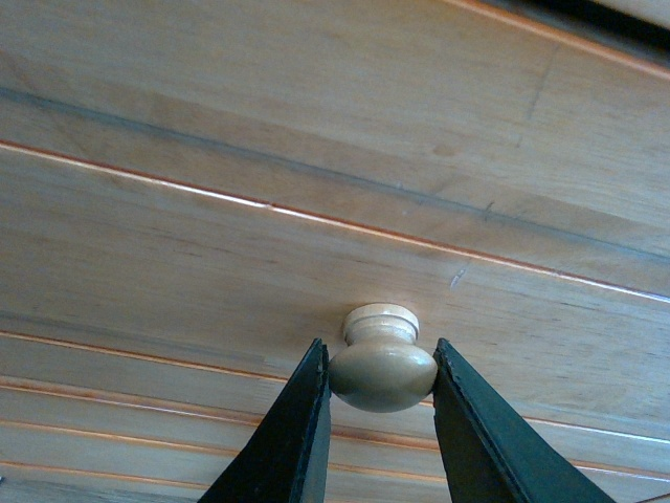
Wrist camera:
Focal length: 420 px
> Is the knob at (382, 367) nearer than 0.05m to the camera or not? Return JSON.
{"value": false}
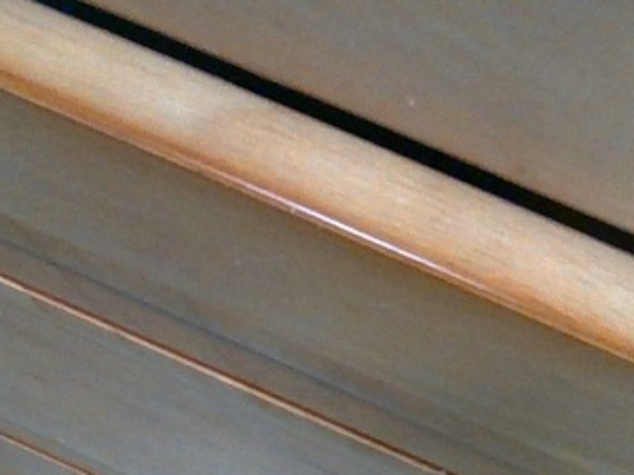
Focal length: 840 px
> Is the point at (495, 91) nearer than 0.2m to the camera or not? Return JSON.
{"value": true}
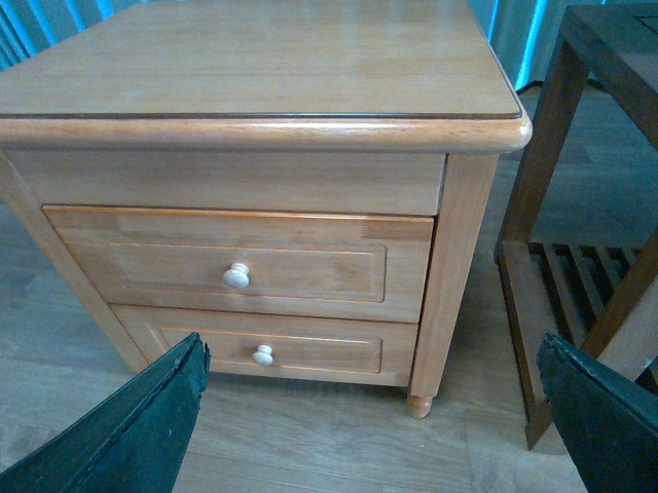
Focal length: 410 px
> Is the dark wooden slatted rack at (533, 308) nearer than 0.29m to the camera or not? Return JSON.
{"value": false}
